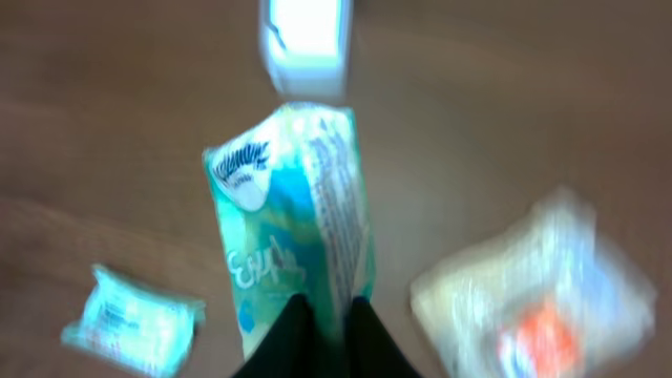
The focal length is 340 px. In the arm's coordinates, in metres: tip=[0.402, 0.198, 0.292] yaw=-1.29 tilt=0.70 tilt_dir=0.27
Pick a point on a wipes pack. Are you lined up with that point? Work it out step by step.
Wipes pack: at (318, 268)
Where the gripper would land if it went straight down: (332, 312)
Offset right in the picture ≈ -0.003 m
Offset up in the picture ≈ 0.011 m
Picture right, in the arm's axes = (cos(yaw), sin(yaw)) = (cos(-1.29), sin(-1.29)) = (0.277, -0.961)
Picture up, in the arm's axes = (-sin(yaw), cos(yaw)) = (0.961, 0.277)
Move = offset right × picture right + offset up × picture up = -0.003 × (0.277, -0.961) + 0.011 × (0.961, 0.277) = (0.010, 0.006) m
Goal = tip + move = (0.402, 0.198) + (0.010, 0.006) = (0.412, 0.204) m
Distance to move = √(0.010² + 0.006²) = 0.012 m
Lined up (within 0.02 m)? 0.012 < 0.02, so yes
